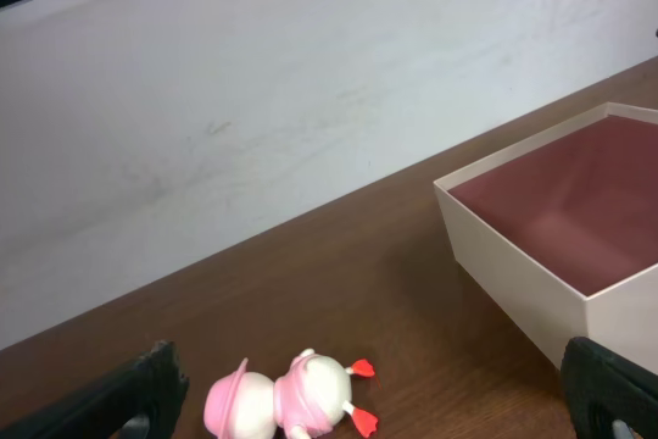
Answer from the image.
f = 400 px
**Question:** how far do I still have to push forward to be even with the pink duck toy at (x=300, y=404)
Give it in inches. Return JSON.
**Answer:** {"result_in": 4.6}

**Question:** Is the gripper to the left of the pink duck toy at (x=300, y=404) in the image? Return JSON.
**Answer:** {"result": false}

